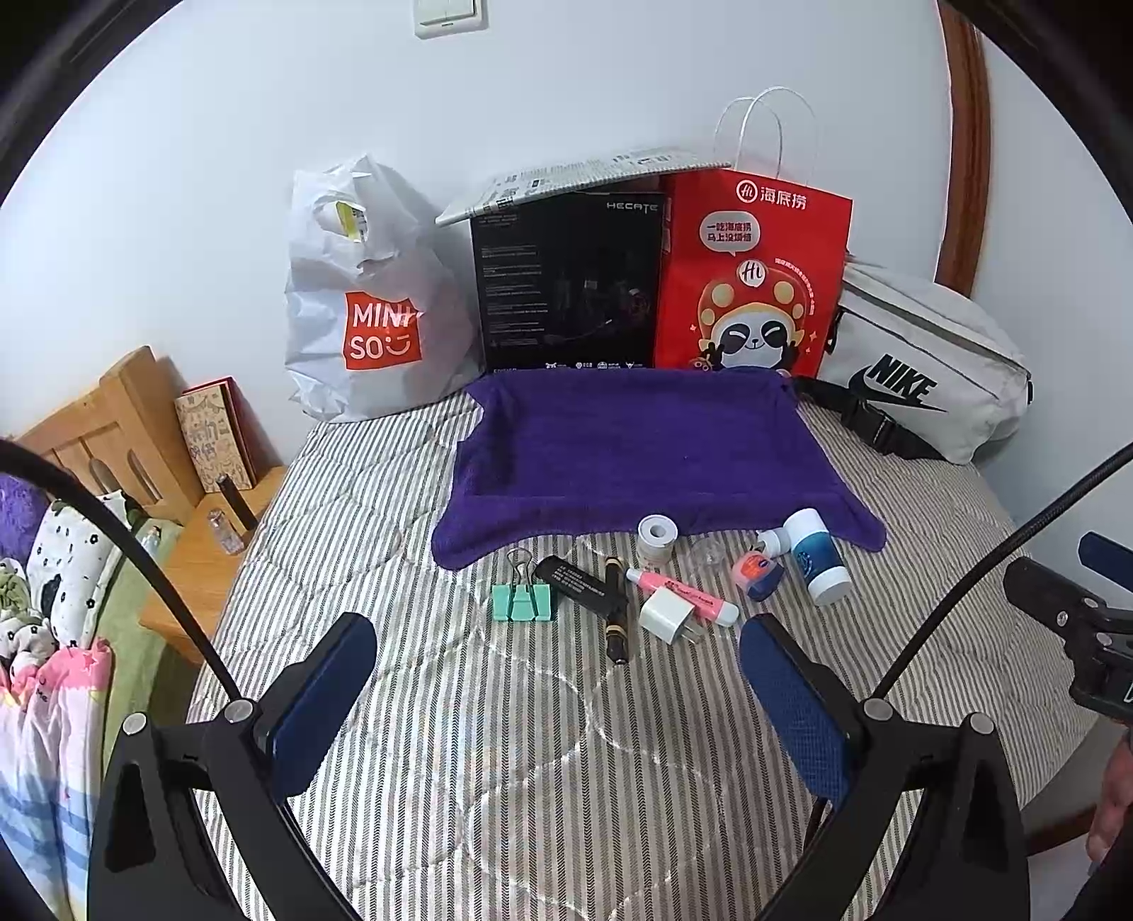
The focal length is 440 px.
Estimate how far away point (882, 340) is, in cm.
41.3
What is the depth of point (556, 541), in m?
0.354
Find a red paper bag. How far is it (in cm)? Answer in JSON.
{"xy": [754, 276], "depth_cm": 42.1}
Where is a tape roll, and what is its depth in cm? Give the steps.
Location: (656, 538)
Edge pixels: (656, 515), (656, 567)
Size in pixels = 567 − 515 = 52 px
Real size ≈ 4.0 cm
Depth = focal length × real size ÷ size in pixels = 440 × 4.0 ÷ 52 = 33.8 cm
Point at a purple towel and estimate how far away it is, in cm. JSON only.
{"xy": [651, 460], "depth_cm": 41.5}
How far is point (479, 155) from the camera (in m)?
0.418
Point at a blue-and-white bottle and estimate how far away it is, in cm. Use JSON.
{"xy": [818, 556], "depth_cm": 29.2}
